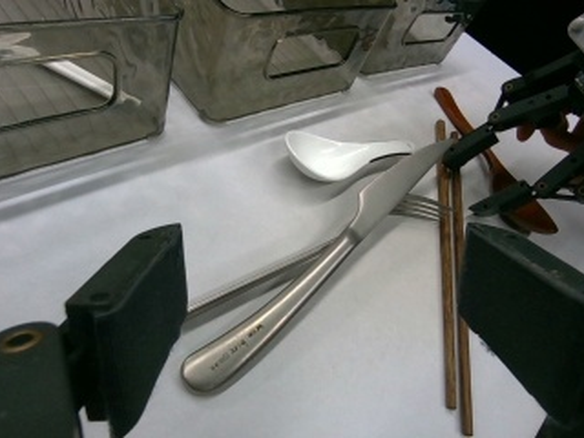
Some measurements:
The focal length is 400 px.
farther from lens, the steel table knife at [320, 265] or the steel fork at [415, 208]: the steel fork
range the steel fork at [415, 208] to the white ceramic soup spoon at [334, 154]: 7 cm
distance from the point at [156, 316] to the steel table knife at [320, 265]: 13 cm
line length the point at [446, 174] to the point at [99, 375]: 29 cm
